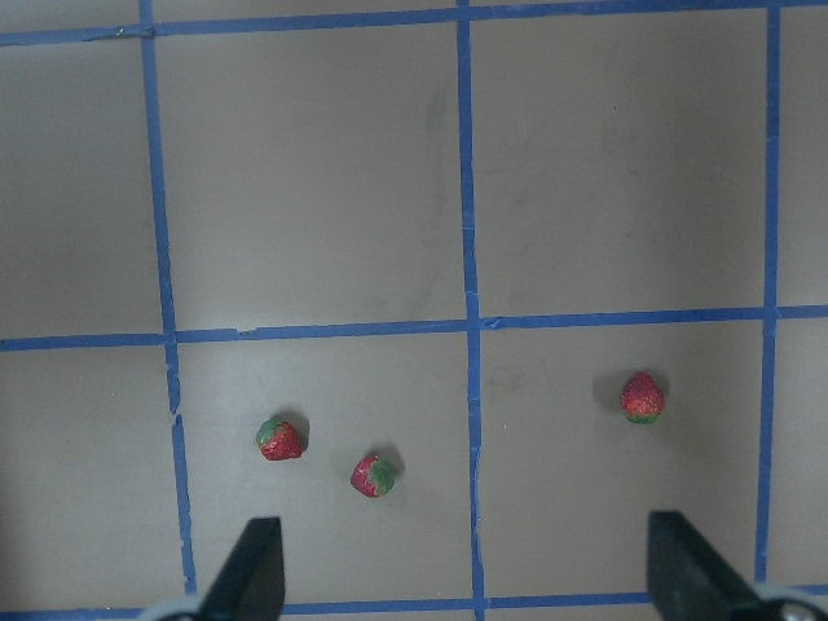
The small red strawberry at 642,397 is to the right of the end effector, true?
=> yes
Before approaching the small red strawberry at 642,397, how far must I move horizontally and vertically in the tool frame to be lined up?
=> Go 158 mm right and 39 mm down.
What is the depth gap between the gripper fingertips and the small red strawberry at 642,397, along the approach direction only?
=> The small red strawberry at 642,397 is 300 mm ahead.
